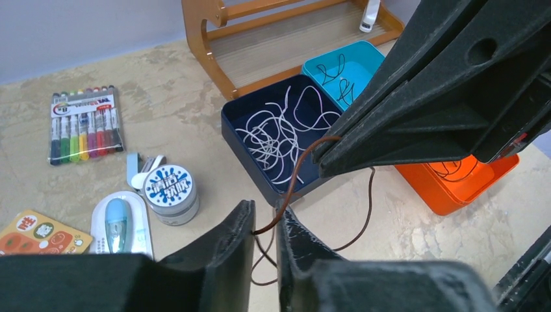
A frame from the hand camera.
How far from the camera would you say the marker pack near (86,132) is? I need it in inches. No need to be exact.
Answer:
17 inches.
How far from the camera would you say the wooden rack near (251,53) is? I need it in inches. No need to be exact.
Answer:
24 inches.
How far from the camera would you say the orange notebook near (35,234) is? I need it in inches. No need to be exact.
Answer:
14 inches.
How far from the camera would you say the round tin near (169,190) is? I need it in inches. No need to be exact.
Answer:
14 inches.
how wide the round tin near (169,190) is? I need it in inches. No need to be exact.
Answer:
2 inches.
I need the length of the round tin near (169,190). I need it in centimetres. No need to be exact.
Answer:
9 centimetres.
